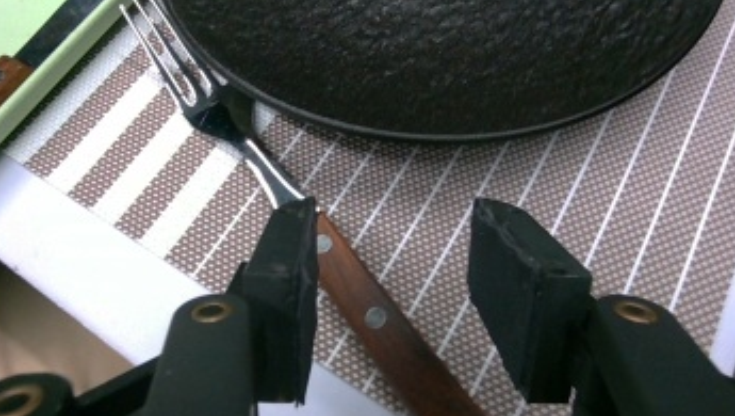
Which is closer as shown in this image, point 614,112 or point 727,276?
point 727,276

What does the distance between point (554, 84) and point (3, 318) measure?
279 mm

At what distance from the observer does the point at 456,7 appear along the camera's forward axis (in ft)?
0.557

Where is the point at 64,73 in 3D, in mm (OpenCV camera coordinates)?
(-114, -51, 170)

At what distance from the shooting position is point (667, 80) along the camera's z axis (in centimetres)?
16.8

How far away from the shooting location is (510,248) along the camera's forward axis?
80mm

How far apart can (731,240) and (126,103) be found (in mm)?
209

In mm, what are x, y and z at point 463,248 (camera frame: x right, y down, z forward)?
(30, 13, 146)

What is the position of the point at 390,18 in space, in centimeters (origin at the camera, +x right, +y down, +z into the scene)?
(0.8, -6.9, 16.9)

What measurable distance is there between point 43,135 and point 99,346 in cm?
11.6

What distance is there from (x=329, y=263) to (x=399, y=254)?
24 millimetres

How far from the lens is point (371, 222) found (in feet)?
0.491

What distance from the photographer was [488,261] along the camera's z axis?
89 millimetres

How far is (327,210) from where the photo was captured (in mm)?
152

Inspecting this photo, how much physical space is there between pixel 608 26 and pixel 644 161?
4.7cm

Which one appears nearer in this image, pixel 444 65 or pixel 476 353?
pixel 476 353

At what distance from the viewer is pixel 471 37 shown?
16.3 centimetres

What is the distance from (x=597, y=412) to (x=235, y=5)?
16.1 cm

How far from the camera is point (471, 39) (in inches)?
6.38

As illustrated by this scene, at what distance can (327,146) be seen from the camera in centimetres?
16.1

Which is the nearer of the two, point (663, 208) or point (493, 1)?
point (663, 208)
